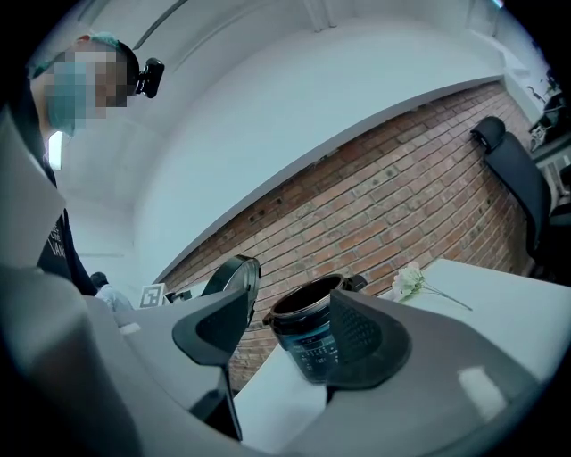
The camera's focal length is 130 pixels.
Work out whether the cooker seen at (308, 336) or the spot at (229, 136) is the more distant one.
I'd go with the spot at (229, 136).
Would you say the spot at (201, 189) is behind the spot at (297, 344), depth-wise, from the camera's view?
Yes.
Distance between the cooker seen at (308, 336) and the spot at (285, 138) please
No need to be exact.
Close to 28 inches.
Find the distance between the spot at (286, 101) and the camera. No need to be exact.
23 inches, roughly.
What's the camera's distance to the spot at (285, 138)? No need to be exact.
The spot at (285, 138) sits about 22 inches away.
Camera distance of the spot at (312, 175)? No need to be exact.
Close to 25 inches.
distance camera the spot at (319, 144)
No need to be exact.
20 inches from the camera.
